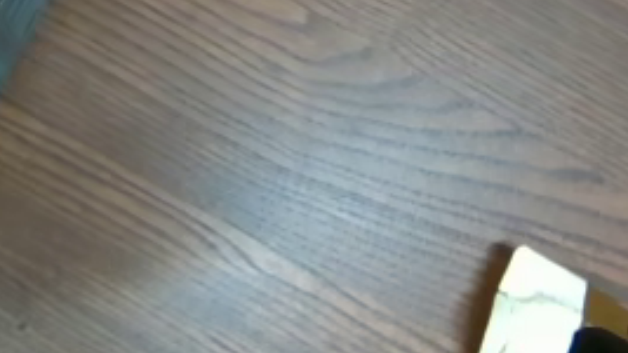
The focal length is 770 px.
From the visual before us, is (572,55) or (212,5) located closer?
(212,5)

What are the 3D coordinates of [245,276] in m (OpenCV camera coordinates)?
(-0.037, 0.052, 0.413)

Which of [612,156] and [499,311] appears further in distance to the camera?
[612,156]

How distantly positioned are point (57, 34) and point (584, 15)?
29.4cm

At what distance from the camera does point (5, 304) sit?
1.263 feet

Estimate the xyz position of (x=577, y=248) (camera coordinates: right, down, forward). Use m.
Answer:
(0.141, 0.037, 0.452)

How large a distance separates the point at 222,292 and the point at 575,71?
232mm

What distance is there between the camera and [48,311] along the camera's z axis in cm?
39.0

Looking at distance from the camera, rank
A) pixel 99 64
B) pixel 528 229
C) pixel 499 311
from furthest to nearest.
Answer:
pixel 528 229 > pixel 499 311 > pixel 99 64

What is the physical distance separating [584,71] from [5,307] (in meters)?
0.34

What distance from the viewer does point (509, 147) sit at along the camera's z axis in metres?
0.44

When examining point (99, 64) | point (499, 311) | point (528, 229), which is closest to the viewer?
point (99, 64)

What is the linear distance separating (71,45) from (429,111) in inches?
7.79

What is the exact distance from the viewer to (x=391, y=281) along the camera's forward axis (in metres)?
0.43

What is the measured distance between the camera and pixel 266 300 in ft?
1.36

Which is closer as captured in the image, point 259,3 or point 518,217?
point 259,3

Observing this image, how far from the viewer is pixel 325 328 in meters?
0.42

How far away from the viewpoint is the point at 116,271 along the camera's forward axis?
39.7 centimetres

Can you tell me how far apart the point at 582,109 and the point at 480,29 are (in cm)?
7.2

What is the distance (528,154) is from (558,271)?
6.4cm

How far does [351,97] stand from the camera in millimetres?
424

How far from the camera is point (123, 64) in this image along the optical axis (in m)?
0.40

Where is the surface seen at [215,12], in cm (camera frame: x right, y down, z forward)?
(-5.4, -8.9, 40.7)
